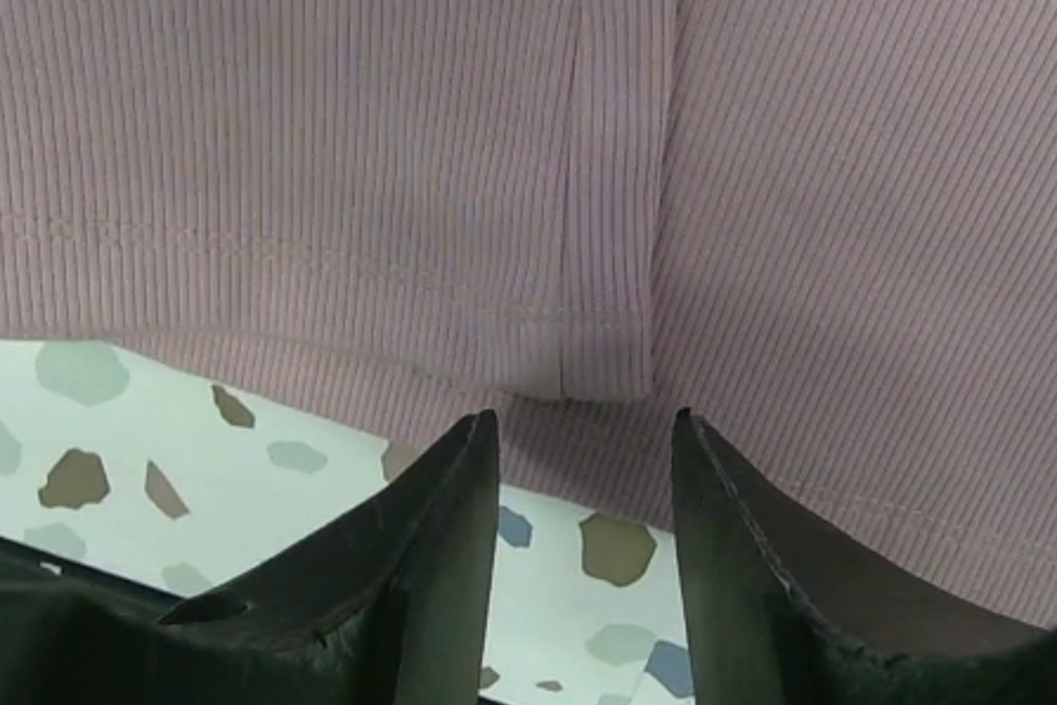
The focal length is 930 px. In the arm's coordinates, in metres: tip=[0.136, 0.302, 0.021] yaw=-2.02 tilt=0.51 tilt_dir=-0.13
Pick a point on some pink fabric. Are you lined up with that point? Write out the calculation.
Pink fabric: at (847, 100)
Going straight down, the gripper lands at: (593, 409)
Gap right in the image: about 0.037 m
Gap up in the image: about 0.052 m
Image right, in the arm's axes = (cos(yaw), sin(yaw)) = (cos(-2.02), sin(-2.02)) = (-0.434, -0.901)
Image up, in the arm's axes = (-sin(yaw), cos(yaw)) = (0.901, -0.434)
Move = gap right * image right + gap up * image up = 0.037 * (-0.434, -0.901) + 0.052 * (0.901, -0.434) = (0.031, -0.056) m
Target = tip + move = (0.136, 0.302) + (0.031, -0.056) = (0.167, 0.246) m
Distance to move = sqrt(0.031^2 + (-0.056)^2) = 0.064 m
Lined up (within 0.02 m)? 0.064 >= 0.02, so no
